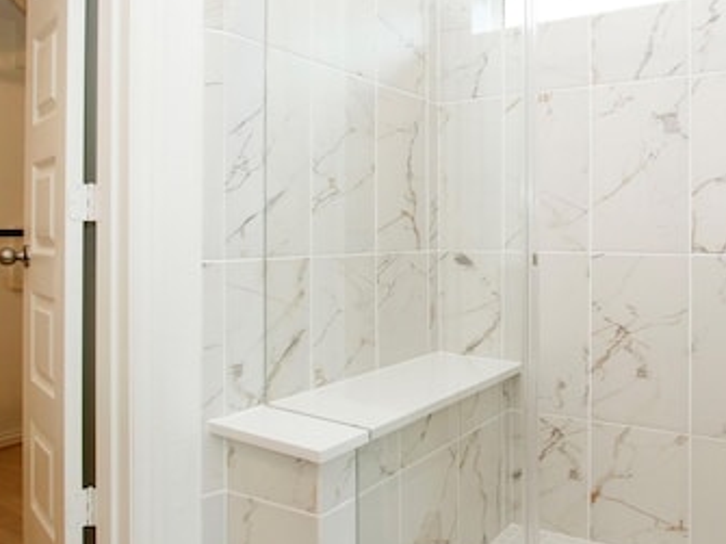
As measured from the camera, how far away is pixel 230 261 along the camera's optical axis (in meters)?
1.51

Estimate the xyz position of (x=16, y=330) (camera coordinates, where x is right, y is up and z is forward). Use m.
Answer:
(-1.54, -0.25, 3.06)

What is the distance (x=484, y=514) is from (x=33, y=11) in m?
1.72

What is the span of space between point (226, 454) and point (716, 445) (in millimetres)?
1307

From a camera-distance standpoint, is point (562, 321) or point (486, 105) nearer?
point (486, 105)

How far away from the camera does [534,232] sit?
122cm

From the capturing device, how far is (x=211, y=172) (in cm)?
148

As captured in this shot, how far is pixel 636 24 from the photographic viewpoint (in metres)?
1.67

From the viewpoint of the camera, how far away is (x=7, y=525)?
219 centimetres

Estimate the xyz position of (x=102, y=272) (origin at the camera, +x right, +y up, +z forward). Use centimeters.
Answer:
(-55, 1, 142)

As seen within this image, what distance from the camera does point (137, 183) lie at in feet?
4.45

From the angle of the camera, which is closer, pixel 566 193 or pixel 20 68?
pixel 566 193

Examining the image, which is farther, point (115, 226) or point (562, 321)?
point (562, 321)

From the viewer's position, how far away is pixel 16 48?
2954mm

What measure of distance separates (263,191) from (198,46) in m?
0.37

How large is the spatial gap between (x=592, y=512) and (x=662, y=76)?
133 cm

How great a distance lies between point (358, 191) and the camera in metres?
1.49

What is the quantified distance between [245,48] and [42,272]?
0.75 metres

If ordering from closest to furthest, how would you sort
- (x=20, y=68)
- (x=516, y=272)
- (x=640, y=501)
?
1. (x=516, y=272)
2. (x=640, y=501)
3. (x=20, y=68)

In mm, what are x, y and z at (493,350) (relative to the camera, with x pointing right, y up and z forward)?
(280, -162, 1279)

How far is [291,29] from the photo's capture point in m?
1.55

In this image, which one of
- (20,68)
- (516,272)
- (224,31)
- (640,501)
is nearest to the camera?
(516,272)

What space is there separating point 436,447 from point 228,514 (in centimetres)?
53
